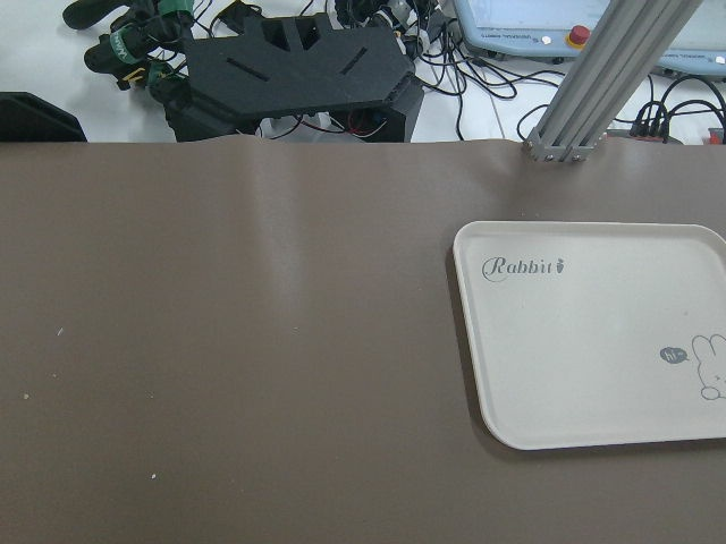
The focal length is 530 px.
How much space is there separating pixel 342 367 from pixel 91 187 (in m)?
0.29

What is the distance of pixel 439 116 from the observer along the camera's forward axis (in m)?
0.76

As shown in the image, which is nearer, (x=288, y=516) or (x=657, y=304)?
(x=288, y=516)

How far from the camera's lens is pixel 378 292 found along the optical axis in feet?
1.60

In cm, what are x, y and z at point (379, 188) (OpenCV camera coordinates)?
(1.6, -8.9, 54.3)

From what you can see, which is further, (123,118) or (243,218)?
(123,118)

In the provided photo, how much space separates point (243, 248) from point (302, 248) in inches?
2.14

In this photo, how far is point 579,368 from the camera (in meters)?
0.48

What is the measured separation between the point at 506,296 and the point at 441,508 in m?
0.20

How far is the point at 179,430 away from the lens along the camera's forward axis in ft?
1.33

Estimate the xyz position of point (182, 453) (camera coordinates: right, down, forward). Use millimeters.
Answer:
(-137, 135, 399)

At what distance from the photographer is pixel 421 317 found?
48.1 centimetres

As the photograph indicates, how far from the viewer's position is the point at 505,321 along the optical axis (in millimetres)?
490

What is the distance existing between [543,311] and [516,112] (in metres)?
0.40

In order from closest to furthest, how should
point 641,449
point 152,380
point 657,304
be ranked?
point 152,380 < point 641,449 < point 657,304

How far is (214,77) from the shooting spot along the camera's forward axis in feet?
1.82

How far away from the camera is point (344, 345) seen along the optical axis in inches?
18.05

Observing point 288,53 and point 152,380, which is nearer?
point 152,380

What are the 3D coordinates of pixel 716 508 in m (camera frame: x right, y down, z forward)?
(0.294, 0.195, 0.436)

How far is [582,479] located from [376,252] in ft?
0.87

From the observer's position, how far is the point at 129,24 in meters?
0.61

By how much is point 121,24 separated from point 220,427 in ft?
1.66

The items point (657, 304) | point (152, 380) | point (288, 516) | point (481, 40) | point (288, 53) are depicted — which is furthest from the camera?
point (481, 40)
